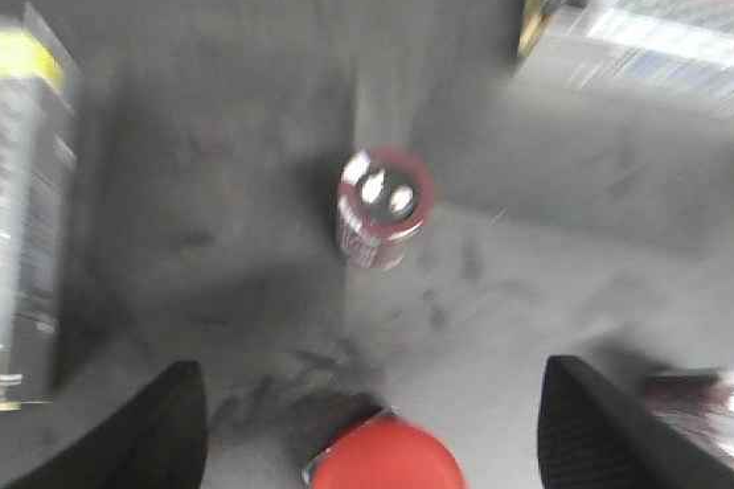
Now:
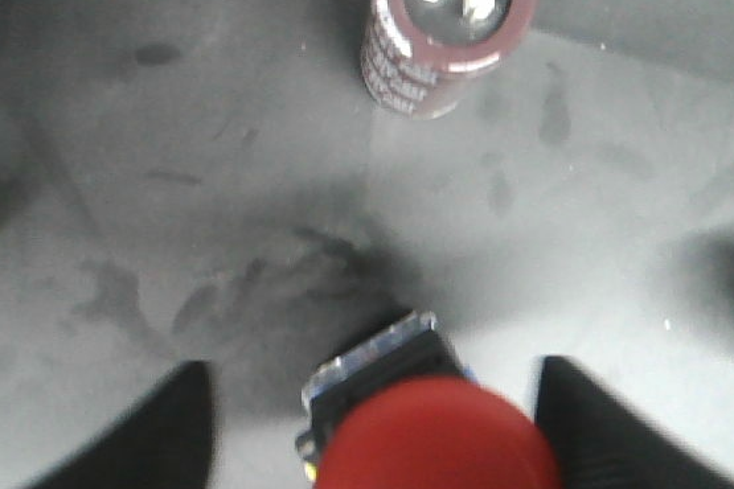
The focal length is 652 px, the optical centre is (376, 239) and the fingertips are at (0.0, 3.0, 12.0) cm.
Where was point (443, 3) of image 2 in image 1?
[378, 200]
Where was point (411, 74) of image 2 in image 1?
[364, 243]
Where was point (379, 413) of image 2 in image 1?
[348, 449]
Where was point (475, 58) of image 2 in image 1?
[400, 230]
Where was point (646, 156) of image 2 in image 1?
[537, 287]
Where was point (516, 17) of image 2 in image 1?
[423, 205]
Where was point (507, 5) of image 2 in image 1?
[417, 199]
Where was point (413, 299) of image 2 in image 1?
[382, 399]
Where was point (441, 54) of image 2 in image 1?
[380, 230]
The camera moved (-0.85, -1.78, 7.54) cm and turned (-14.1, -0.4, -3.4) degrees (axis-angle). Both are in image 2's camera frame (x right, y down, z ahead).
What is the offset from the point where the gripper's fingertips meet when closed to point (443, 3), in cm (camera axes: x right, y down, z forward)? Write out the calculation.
Same point in image 1: (378, 200)
Lens distortion: small
With the camera's turn undone = (378, 200) rotated by (14.1, 0.4, 3.4) degrees = (390, 34)
Parallax in x = 390 - 443 = -53 px
Pixels from centre = 390 - 376 = 14 px
Depth = (focal length * move right - pixels from centre * move ahead) / parallax = (652 * (-0.85) - 14 * 7.54) / (-53) = (-554.2 - 105.56) / (-53) = -659.76 / (-53) = 12.4 cm
Right of the camera = (x - centre x) * depth / focal length = (443 - 376) * 12.4 / 652 = 1.3 cm
Down from the camera = (y - centre y) * depth / focal length = (3 - 239) * 12.4 / 652 = -4.5 cm
From the fingertips = (right, down, depth) - fingertips = (1.3, -4.5, 12.4) - (0.0, 3.0, 12.0) = (1.3, -7.5, 0.4) cm
Would closing now pinch that exact spot? no
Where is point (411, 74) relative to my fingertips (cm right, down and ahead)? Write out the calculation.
Same point in image 1: (364, 243)
Lens distortion: small
With the camera's turn undone = (364, 243) rotated by (14.1, 0.4, 3.4) degrees = (373, 79)
Parallax in x = 373 - 411 = -38 px
Pixels from centre = 373 - 376 = -3 px
Depth = (focal length * move right - pixels from centre * move ahead) / parallax = (652 * (-0.85) - (-3) * 7.54) / (-38) = (-554.2 - (-22.62)) / (-38) = -531.58 / (-38) = 14.0 cm
Right of the camera = (x - centre x) * depth / focal length = (411 - 376) * 14.0 / 652 = 0.8 cm
Down from the camera = (y - centre y) * depth / focal length = (74 - 239) * 14.0 / 652 = -3.5 cm
From the fingertips = (right, down, depth) - fingertips = (0.8, -3.5, 14.0) - (0.0, 3.0, 12.0) = (0.8, -6.5, 2.0) cm
Would closing now pinch that exact spot? no
